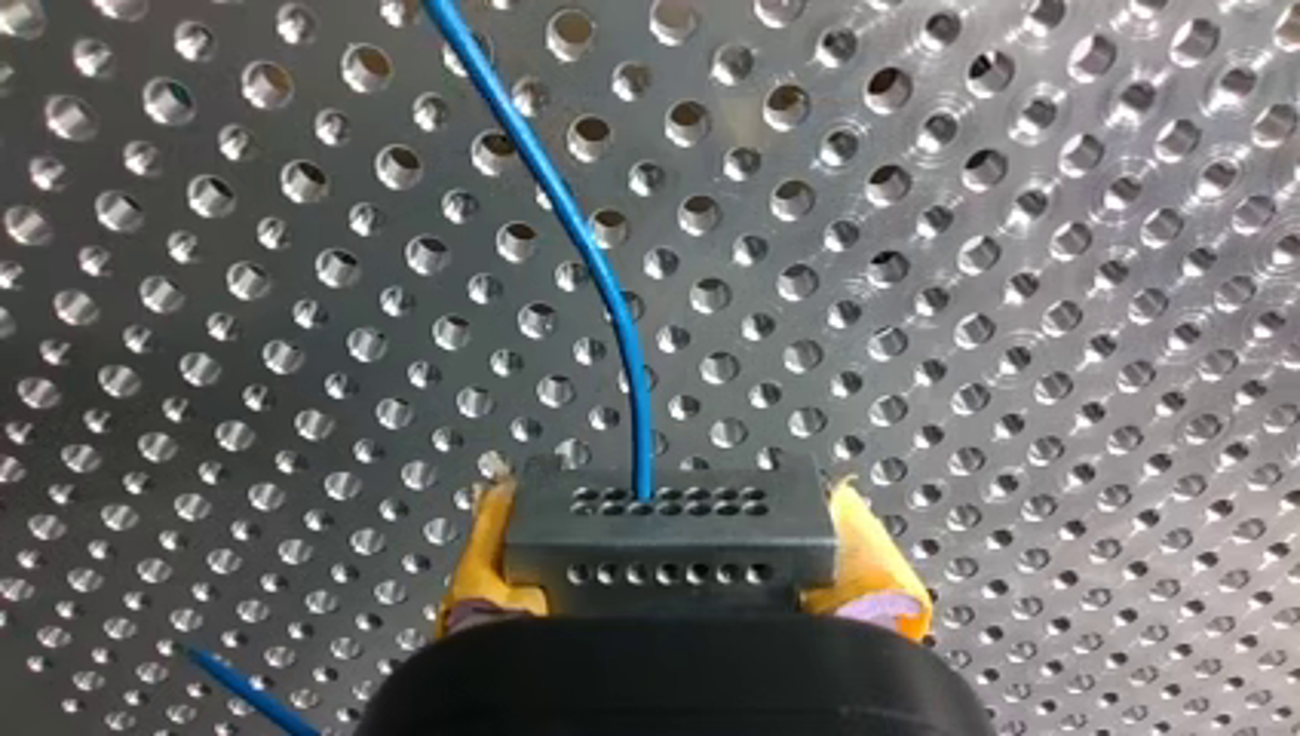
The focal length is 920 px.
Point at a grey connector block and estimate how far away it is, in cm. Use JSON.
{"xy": [709, 550], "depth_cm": 11.6}
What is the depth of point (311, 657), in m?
0.28
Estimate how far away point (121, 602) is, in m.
0.26
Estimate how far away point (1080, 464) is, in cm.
25.0
